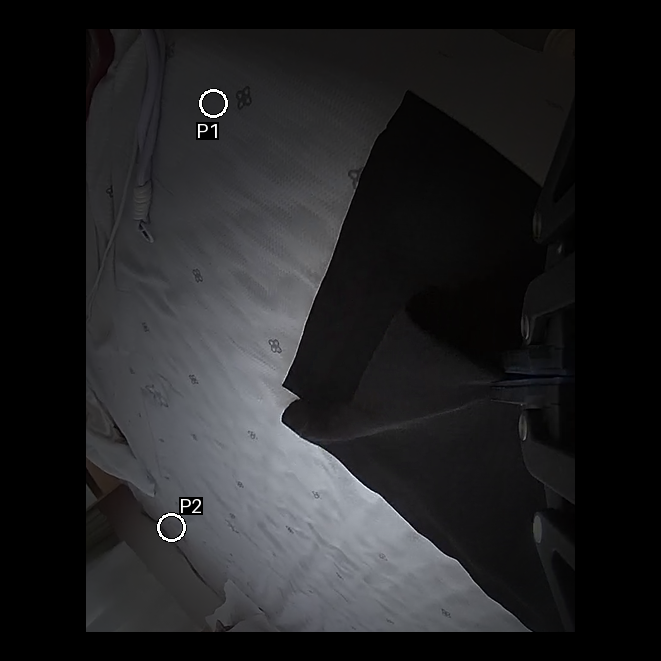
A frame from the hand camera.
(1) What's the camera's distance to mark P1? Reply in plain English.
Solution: About 23.7 cm.
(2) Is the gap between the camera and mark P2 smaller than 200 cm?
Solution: Yes.
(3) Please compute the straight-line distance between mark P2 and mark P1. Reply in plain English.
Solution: roughly 138.6 cm
